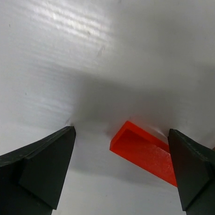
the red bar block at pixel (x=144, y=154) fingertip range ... 0.027 m.
